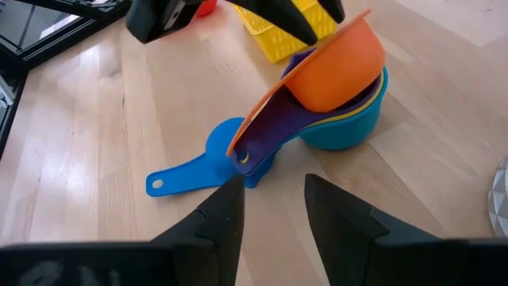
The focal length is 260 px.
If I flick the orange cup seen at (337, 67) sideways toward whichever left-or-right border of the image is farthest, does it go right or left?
left
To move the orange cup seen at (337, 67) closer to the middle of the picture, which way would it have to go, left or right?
left
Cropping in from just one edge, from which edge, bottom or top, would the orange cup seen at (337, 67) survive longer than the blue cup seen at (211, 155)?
bottom
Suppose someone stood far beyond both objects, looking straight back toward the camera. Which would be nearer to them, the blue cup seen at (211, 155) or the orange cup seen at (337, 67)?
the blue cup
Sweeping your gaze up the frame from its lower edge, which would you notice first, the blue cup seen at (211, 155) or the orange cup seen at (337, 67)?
the blue cup
